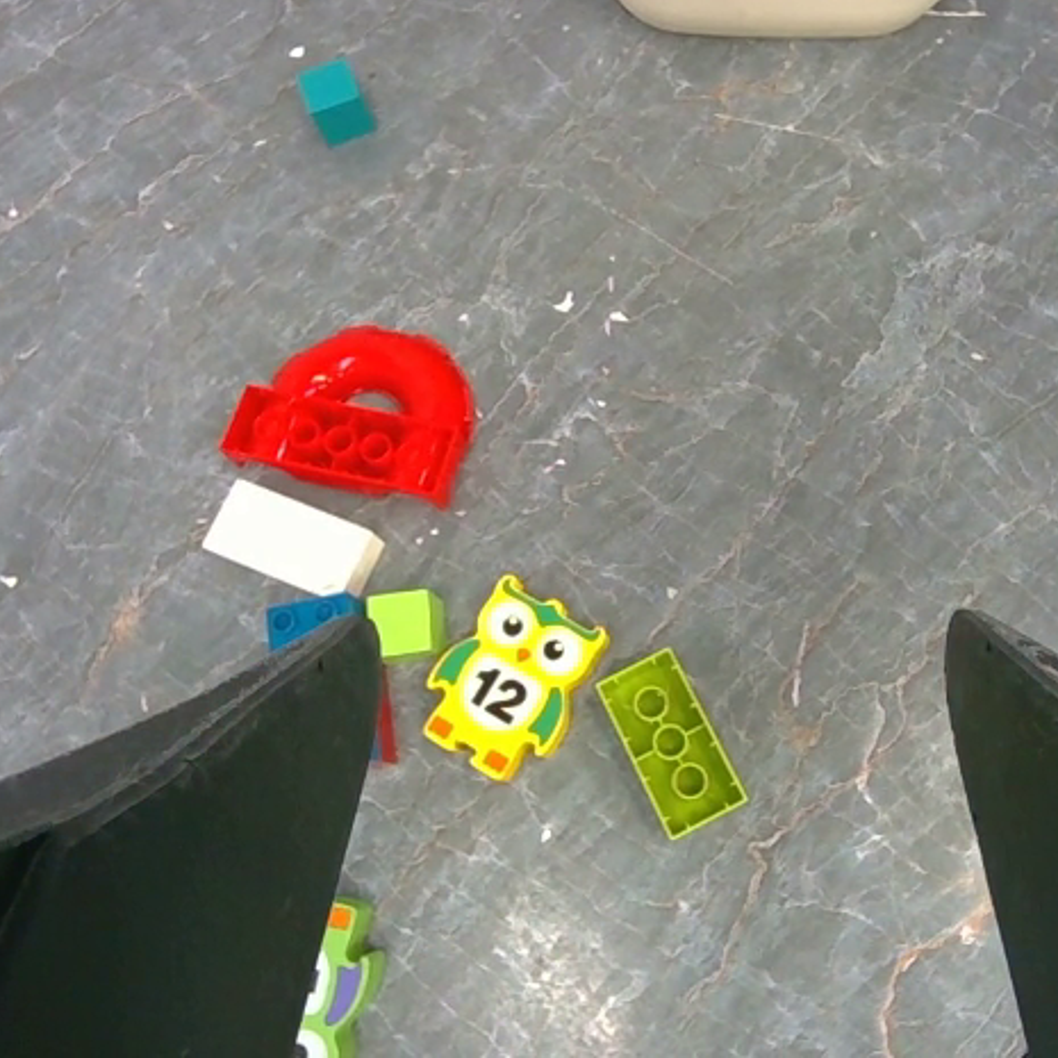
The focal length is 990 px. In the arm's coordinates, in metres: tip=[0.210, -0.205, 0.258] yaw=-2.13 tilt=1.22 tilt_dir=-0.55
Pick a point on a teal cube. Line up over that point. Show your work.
Teal cube: at (331, 89)
Where the gripper would land: (697, 768)
Offset right in the picture ≈ -0.163 m
Offset up in the picture ≈ 0.306 m
Picture right, in the arm's axes = (cos(yaw), sin(yaw)) = (cos(-2.13), sin(-2.13)) = (-0.531, -0.848)
Picture up, in the arm's axes = (-sin(yaw), cos(yaw)) = (0.848, -0.531)
Move = offset right × picture right + offset up × picture up = -0.163 × (-0.531, -0.848) + 0.306 × (0.848, -0.531) = (0.346, -0.024) m
Target = tip + move = (0.210, -0.205) + (0.346, -0.024) = (0.556, -0.229) m
Distance to move = √(0.346² + (-0.024)²) = 0.347 m
Already lined up (within 0.02 m)? 0.347 ≥ 0.02, so no
